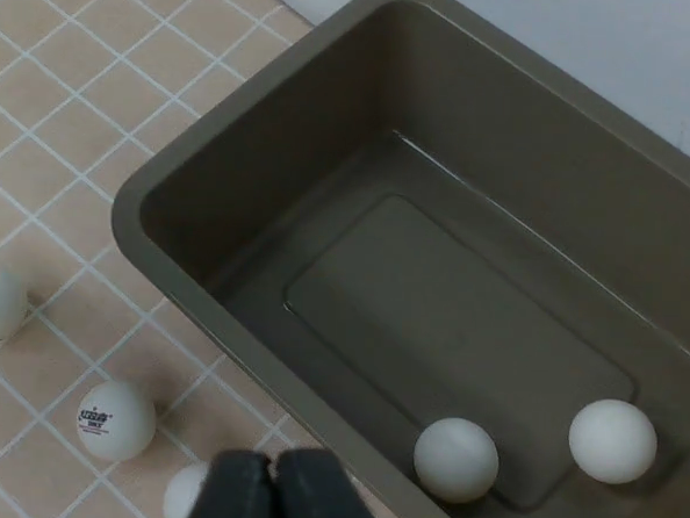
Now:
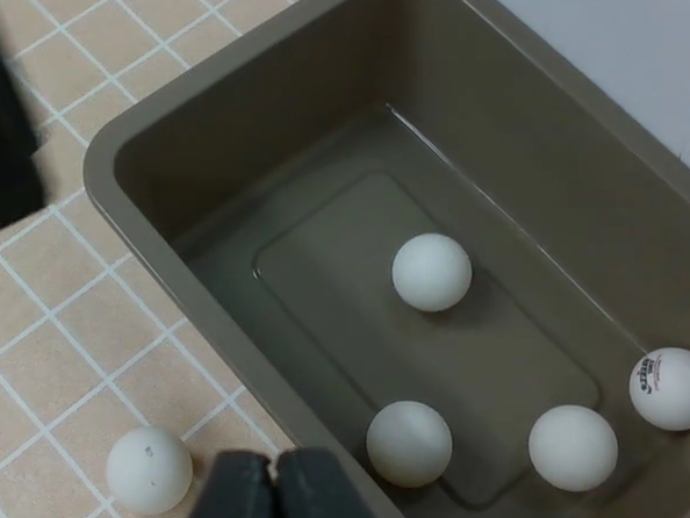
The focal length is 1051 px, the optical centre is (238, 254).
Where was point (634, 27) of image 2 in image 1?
[620, 30]
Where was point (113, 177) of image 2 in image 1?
[140, 227]
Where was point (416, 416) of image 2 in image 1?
[459, 431]
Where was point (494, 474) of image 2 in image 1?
[540, 476]
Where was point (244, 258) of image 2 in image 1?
[274, 292]
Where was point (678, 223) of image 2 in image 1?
[687, 212]
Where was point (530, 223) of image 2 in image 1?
[546, 228]
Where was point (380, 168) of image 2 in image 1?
[395, 192]
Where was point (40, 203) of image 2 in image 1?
moved
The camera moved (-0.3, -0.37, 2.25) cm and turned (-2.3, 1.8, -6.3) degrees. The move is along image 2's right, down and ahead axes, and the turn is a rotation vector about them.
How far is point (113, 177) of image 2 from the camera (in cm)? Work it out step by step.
Match in image 1: (140, 227)
Lens distortion: small
Without the rotation = (140, 227) rotated by (2.3, -1.8, 6.3) degrees = (112, 172)
Parallax in y = 172 - 177 = -5 px, too small to triangulate
Depth by eye ~ 48.1 cm
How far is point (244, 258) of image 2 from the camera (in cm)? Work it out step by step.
Match in image 1: (274, 292)
Lens distortion: small
Without the rotation = (274, 292) rotated by (2.3, -1.8, 6.3) degrees = (239, 252)
Parallax in y = 252 - 258 = -6 px, too small to triangulate
Depth by eye ~ 56.3 cm
